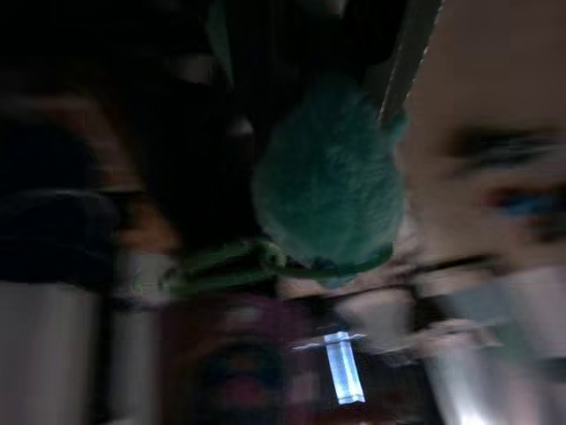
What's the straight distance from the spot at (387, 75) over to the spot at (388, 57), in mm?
3 mm
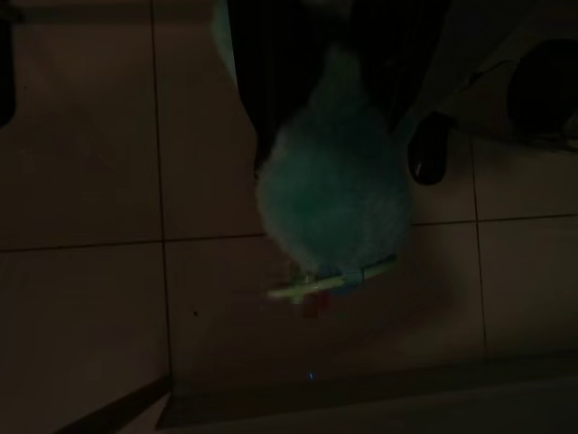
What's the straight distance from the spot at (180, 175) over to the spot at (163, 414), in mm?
389 mm
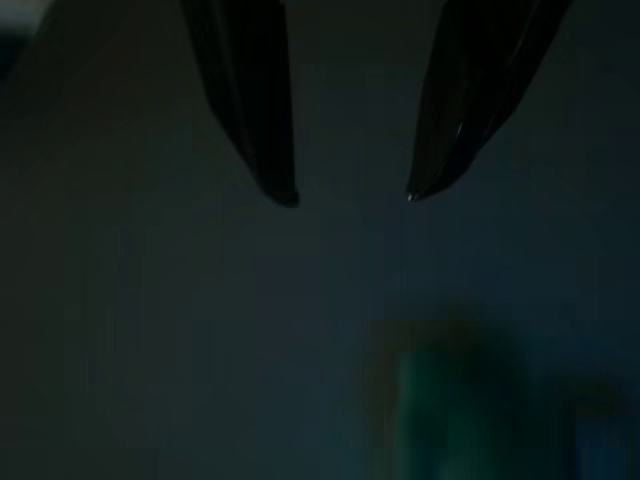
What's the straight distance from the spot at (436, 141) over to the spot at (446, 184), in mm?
10 mm
